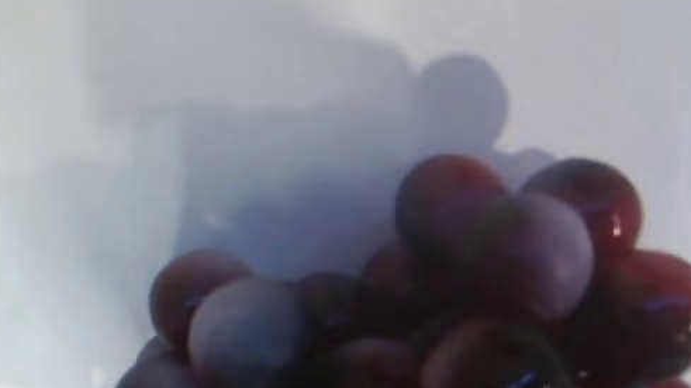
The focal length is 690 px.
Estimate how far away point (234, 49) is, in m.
0.119
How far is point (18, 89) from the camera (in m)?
0.116
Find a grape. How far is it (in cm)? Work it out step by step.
Position in the image: (197, 273)
Opposite edges: (156, 328), (222, 253)
Span in the image = √((222 − 156)² + (328 − 253)²) = 100 px
Actual span ≈ 1.7 cm
Distance from the camera = focal length × actual span ÷ span in the image = 690 × 1.7 ÷ 100 = 11.7 cm
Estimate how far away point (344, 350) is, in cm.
10.1
